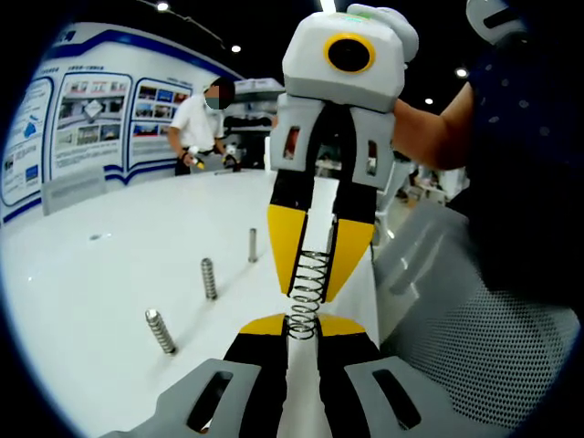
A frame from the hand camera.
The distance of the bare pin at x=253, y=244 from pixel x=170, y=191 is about 67 centimeters.
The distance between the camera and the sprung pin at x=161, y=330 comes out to 12 centimeters.
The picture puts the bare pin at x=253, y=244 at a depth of 30 centimeters.
